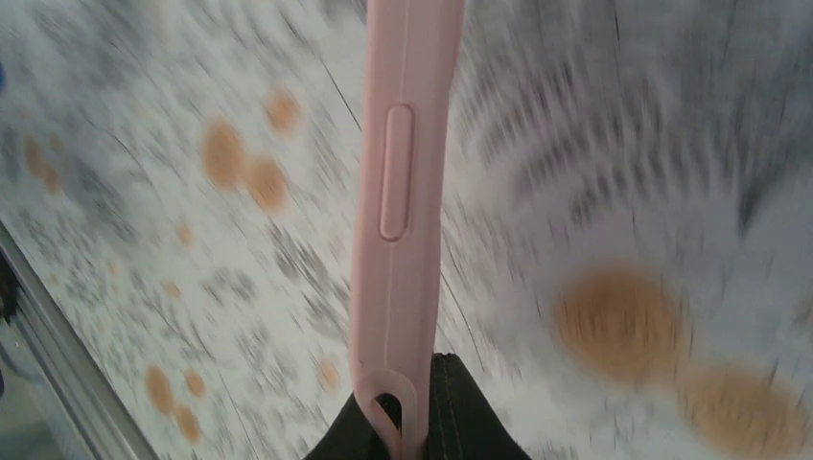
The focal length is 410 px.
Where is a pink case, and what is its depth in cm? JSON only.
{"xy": [413, 26], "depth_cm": 6.1}
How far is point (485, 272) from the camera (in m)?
0.159
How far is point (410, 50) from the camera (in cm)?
6.1
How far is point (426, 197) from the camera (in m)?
0.061
